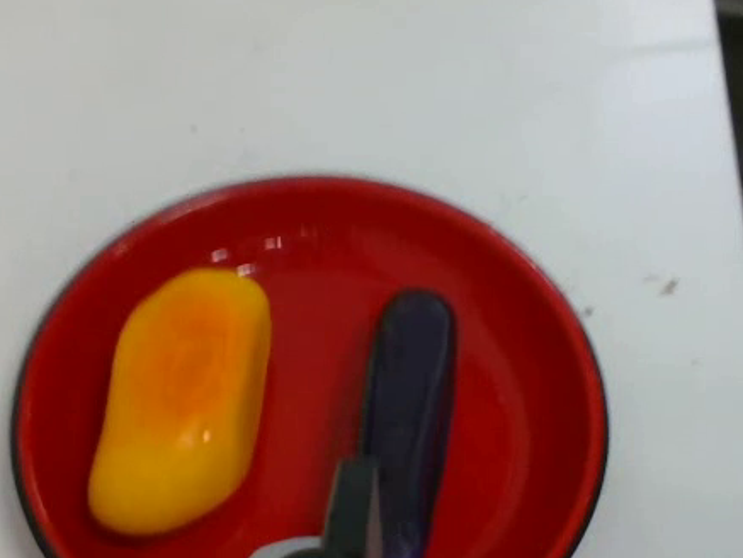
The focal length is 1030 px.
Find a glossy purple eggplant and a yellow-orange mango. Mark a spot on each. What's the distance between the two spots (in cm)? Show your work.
Glossy purple eggplant: at (408, 398), depth ≈ 41.8 cm
Yellow-orange mango: at (186, 398), depth ≈ 40.4 cm
Offset across the image ≈ 8.7 cm
Depth offset = 41.8 - 40.4 = 1.4 cm
Distance = √(offset across the image² + depth offset²) = √(8.7² + 1.4²) = 8.8 cm
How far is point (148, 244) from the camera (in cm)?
47.1
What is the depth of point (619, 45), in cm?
62.8
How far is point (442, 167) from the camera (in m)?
0.56
